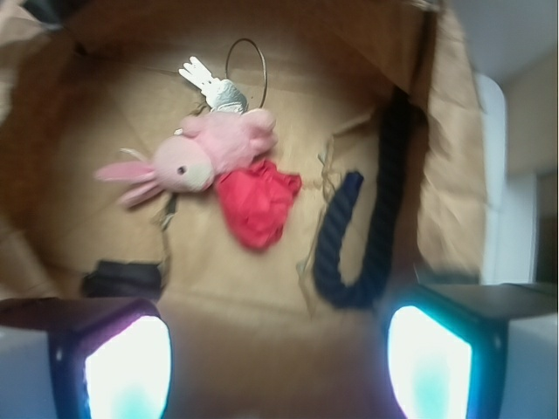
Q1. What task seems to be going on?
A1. Picking items from a paper-lined container

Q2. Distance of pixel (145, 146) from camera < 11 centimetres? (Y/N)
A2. N.

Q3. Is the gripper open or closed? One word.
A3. Open

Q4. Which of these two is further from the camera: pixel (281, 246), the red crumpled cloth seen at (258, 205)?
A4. Pixel (281, 246).

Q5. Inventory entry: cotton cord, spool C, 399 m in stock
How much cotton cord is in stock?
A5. There are 399 m of cotton cord in stock.

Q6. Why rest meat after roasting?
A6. Resting lets the juices settle so that less is lost when the meat is cut.

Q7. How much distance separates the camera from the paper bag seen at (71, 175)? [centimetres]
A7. 20.6 centimetres.

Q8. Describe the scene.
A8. A gripper with two brightly glowing fingers reaches over a few small items lying on brown paper. A pink bunny toy, a small pale figure with a loop, a crumpled red item and a curved dark blue rope-like item are in view. A small black object lies near the left finger.

